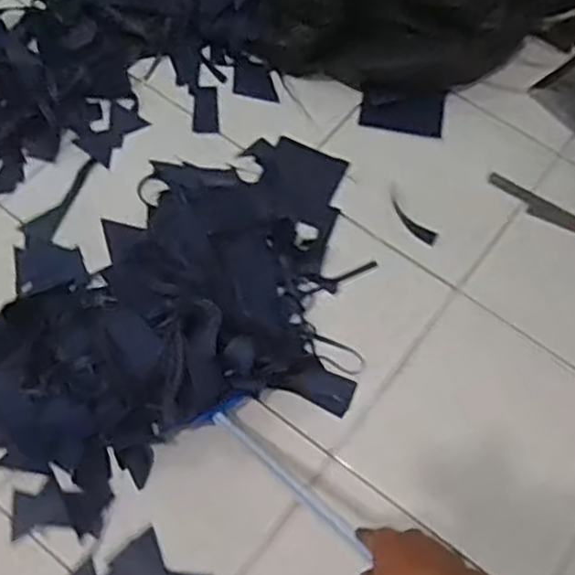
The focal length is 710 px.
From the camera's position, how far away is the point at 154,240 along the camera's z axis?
1.317 m

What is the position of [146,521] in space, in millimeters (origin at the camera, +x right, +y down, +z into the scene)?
(-227, 379, 1133)

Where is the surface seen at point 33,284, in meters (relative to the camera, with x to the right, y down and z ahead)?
(-0.462, -0.004, 1.299)

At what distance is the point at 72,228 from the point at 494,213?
0.811m

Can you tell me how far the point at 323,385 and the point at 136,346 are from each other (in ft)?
1.097

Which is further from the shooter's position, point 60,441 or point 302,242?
point 302,242

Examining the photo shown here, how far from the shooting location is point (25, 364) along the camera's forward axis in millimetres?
1208

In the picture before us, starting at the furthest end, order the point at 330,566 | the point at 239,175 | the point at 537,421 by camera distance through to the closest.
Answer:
the point at 239,175 → the point at 537,421 → the point at 330,566

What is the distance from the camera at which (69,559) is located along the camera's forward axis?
109.7 cm

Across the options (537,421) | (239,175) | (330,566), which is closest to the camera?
(330,566)

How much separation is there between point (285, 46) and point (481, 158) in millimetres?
468

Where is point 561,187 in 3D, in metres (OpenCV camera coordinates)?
(0.555, -0.200, 1.454)

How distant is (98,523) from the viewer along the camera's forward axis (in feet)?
3.692

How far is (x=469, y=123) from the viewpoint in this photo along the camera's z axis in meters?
1.479

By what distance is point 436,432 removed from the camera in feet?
4.002

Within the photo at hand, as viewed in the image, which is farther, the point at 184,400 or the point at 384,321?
the point at 384,321

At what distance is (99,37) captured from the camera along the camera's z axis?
1514 mm

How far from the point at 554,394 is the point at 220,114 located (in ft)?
2.772

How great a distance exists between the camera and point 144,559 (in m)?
1.107

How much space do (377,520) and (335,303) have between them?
0.390 m

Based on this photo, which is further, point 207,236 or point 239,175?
point 239,175

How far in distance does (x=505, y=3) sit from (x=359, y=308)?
643 millimetres

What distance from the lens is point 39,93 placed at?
4.705ft
